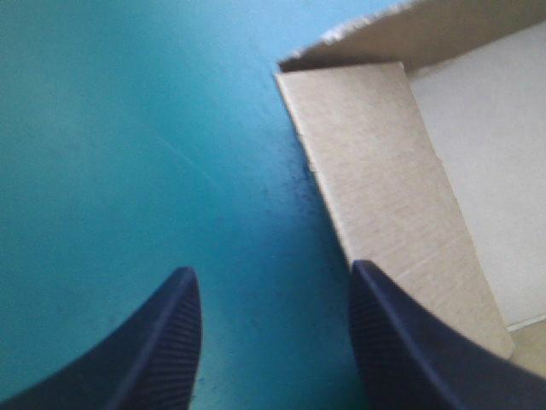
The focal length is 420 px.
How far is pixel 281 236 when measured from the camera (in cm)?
29.6

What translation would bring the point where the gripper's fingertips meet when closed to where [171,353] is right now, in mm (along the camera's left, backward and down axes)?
(22, 31, 4)

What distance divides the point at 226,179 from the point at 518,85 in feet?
0.654

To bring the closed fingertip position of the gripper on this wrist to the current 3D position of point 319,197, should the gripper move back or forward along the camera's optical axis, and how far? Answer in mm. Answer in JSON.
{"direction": "forward", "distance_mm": 172}

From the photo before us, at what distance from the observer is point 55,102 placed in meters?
0.318

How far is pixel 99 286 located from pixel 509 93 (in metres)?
0.309

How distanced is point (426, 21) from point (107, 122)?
0.226 m

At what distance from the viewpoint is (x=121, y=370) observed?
7.0 cm

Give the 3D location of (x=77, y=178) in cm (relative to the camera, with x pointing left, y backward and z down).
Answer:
(14.3, -31.6, -0.4)

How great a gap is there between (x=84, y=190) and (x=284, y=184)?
0.489ft

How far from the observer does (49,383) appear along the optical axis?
67mm

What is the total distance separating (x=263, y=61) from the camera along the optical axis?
300 millimetres

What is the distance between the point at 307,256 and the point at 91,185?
16.7cm

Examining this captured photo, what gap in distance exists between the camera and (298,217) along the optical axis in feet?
0.966

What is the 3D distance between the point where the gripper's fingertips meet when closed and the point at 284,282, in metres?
0.178

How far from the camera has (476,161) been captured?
27.3 cm

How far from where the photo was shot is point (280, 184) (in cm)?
29.7

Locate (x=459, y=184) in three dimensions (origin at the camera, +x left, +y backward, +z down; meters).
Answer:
(-0.122, -0.274, 0.000)

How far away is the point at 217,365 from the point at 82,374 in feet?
0.821

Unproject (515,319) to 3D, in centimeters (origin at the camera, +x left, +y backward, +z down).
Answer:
(-15.4, -26.8, 8.5)

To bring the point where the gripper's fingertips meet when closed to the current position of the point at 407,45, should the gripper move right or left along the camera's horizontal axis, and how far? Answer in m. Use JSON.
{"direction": "right", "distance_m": 0.071}

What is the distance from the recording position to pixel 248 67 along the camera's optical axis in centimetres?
30.1
